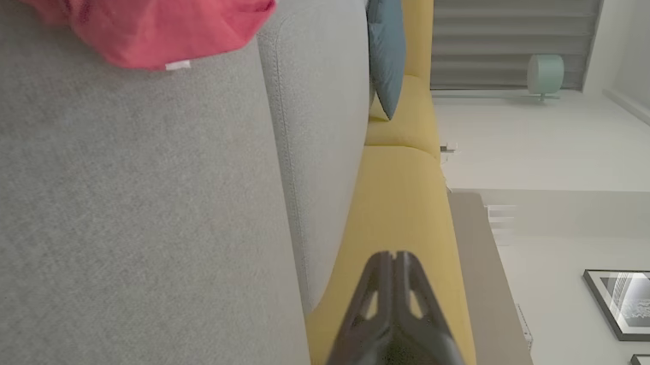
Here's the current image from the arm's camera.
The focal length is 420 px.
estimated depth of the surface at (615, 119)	2.9 metres.
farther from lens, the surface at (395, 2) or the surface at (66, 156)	The surface at (395, 2).
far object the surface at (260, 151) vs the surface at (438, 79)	The surface at (438, 79).
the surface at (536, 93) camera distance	3.1 metres.
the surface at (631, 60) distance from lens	3.2 metres.
